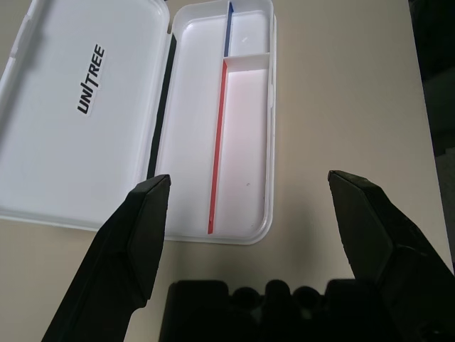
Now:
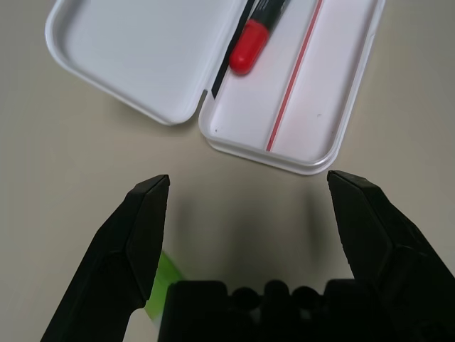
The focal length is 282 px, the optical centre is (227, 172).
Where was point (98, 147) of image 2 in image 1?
[45, 268]
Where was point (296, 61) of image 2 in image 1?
[216, 141]
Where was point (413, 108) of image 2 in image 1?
[323, 160]
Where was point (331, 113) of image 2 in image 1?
[258, 181]
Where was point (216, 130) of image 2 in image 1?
hidden
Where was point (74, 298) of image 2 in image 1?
on the gripper
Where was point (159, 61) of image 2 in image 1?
[88, 177]
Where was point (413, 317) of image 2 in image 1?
on the gripper
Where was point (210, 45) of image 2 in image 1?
[134, 146]
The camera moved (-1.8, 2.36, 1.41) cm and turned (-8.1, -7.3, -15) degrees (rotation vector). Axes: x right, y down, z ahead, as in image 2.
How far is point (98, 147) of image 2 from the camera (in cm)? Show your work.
Same point in image 1: (45, 268)
Lens distortion: small
Corrected for the turn = (45, 268) rotated by (8.1, 7.3, 15) degrees = (84, 180)
Disparity in y = 180 − 147 = 33 px
Pixels from centre = 180 − 172 = 8 px
Depth = (focal length × move down − pixels from centre × move ahead) / disparity = (282 × 2.36 − 8 × 1.41) / 33 = (665.52 − 11.28) / 33 = 654.24 / 33 = 19.8 cm
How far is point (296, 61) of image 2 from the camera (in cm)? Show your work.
Same point in image 1: (216, 141)
Lens distortion: small
Corrected for the turn = (216, 141) rotated by (8.1, 7.3, 15) degrees = (266, 103)
Disparity in y = 103 − 61 = 42 px
Pixels from centre = 103 − 172 = -69 px
Depth = (focal length × move down − pixels from centre × move ahead) / disparity = (282 × 2.36 − (-69) × 1.41) / 42 = (665.52 − (-97.29)) / 42 = 762.81 / 42 = 18.2 cm
